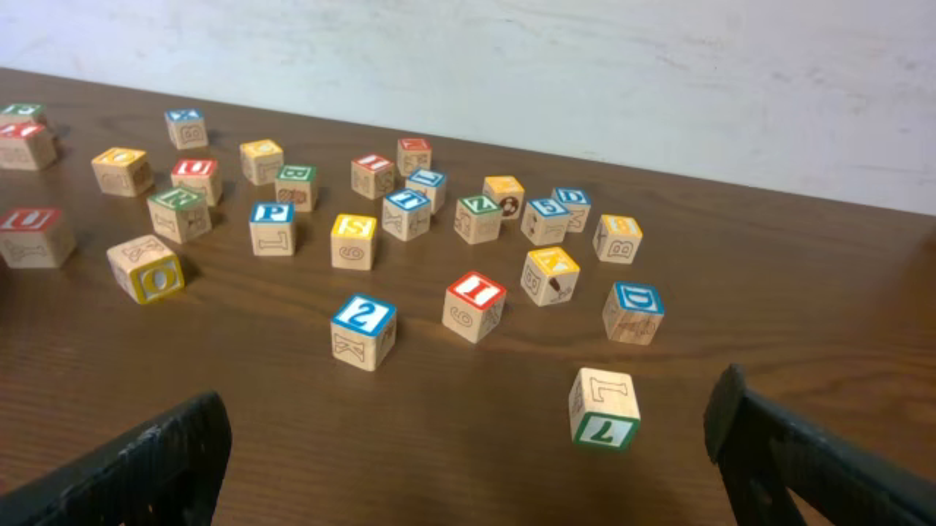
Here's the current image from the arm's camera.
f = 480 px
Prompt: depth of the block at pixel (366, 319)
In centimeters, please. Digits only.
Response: 28

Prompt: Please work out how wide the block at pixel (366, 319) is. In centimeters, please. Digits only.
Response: 4

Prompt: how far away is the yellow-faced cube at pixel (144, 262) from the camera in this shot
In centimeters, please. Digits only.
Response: 29

